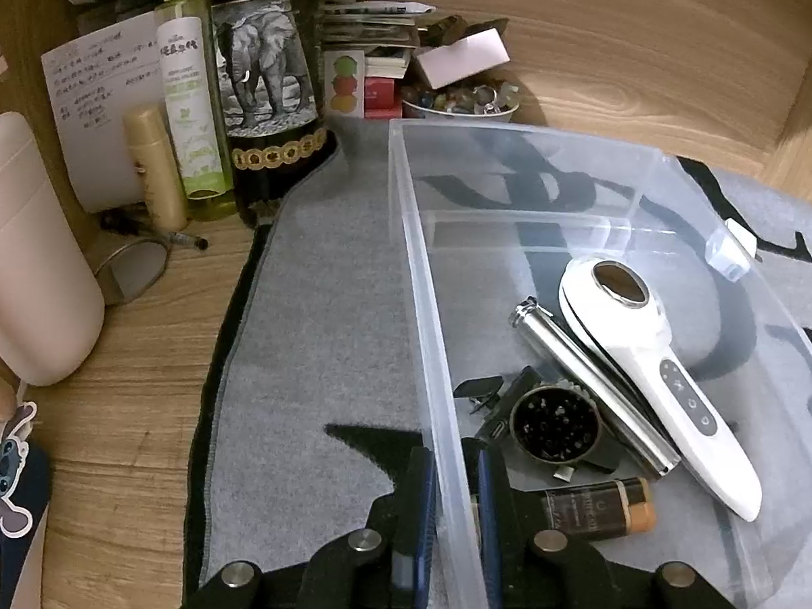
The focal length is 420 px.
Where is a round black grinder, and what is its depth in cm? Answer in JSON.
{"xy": [553, 423], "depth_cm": 15.9}
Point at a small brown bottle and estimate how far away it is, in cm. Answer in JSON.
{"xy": [594, 505], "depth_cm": 14.4}
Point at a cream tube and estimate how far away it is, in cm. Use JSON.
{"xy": [154, 164], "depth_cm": 20.5}
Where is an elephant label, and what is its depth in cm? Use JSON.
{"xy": [262, 67], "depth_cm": 16.4}
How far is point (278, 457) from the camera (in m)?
0.157
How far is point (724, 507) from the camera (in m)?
0.160
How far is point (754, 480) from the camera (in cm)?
15.1
